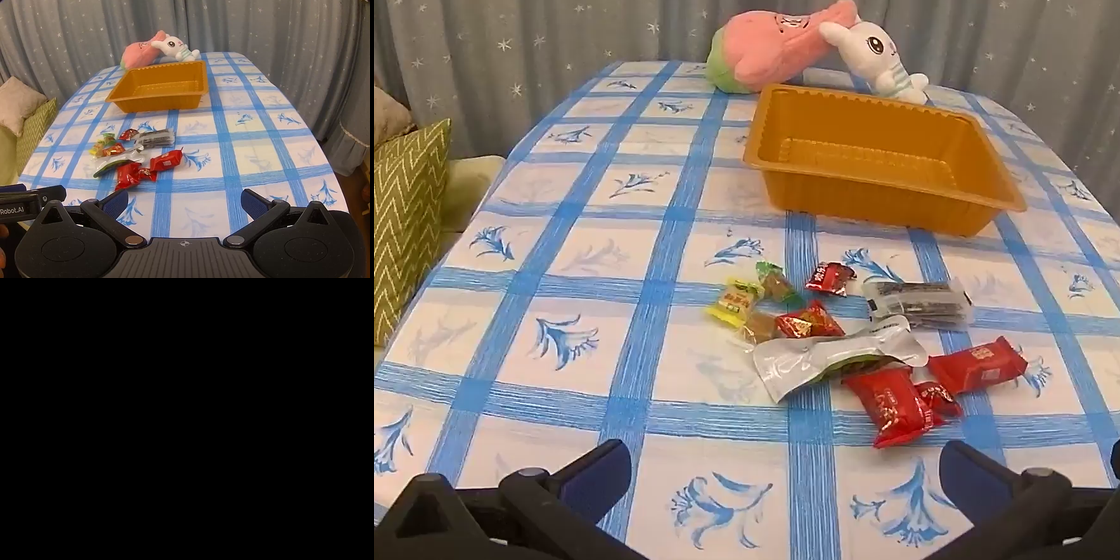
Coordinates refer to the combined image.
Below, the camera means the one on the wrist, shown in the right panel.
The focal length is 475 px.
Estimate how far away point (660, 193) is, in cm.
45.8
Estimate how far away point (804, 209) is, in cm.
45.1
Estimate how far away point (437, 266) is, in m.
0.353
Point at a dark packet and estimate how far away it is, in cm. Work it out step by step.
Location: (915, 305)
Opposite edges: (917, 282), (917, 328)
Apparent size = 328 - 282 = 46 px
Actual size ≈ 3.7 cm
Distance from the camera = focal length · actual size / apparent size = 475 · 3.7 / 46 = 38.2 cm
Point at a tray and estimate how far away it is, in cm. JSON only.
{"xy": [874, 118], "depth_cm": 53.7}
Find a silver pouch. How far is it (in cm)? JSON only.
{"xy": [830, 362], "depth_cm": 30.1}
